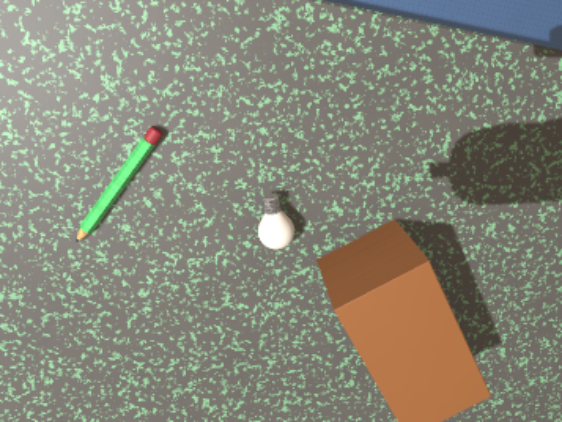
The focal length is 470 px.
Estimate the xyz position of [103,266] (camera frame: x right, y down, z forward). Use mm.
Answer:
(-134, 42, 369)

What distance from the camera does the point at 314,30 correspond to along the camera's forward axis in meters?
0.319

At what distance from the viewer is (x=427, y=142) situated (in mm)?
355

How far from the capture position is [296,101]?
1.100 feet

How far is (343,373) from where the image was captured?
427 mm

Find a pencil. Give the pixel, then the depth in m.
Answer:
(120, 181), 0.336 m

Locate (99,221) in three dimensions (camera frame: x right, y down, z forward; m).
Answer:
(-0.130, 0.007, 0.350)

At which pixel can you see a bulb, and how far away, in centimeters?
(274, 224), 34.3 centimeters

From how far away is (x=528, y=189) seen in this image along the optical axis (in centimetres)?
37.8

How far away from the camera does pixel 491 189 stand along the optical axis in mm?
375

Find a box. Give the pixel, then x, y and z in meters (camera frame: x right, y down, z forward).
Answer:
(403, 328), at (0.084, 0.080, 0.325)

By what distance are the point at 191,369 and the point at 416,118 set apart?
0.901ft

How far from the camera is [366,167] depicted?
35.8 centimetres

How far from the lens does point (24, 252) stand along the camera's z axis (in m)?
0.359
